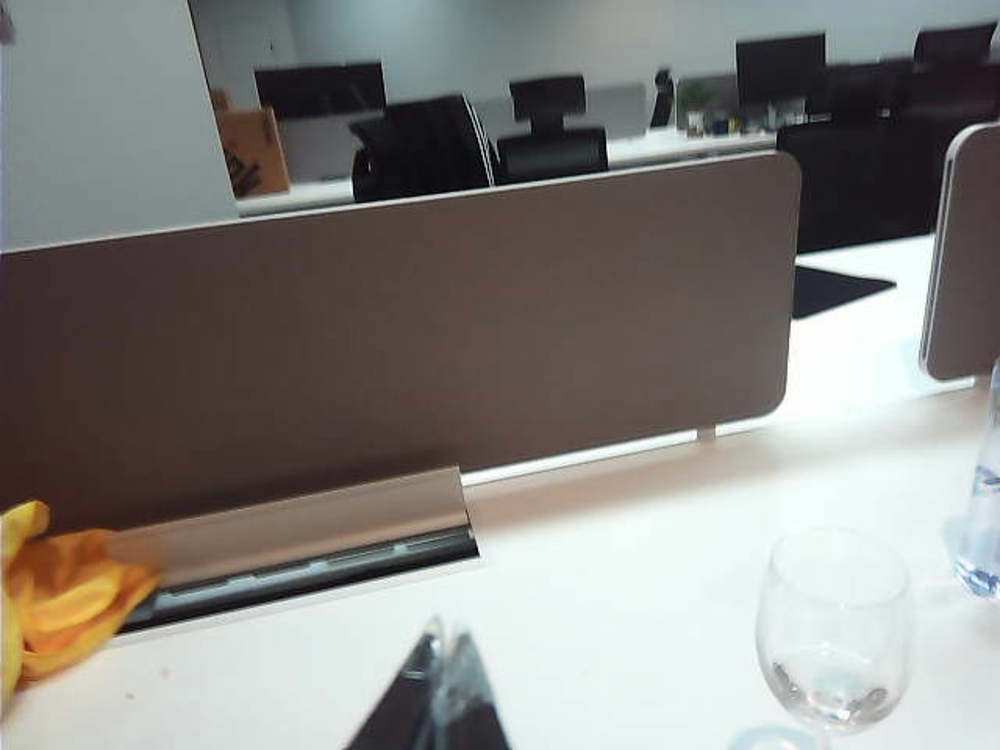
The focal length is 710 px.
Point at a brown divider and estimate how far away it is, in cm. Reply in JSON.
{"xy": [392, 338], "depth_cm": 73.6}
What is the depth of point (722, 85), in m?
3.550
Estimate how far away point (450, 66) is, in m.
3.691
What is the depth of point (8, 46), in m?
1.681
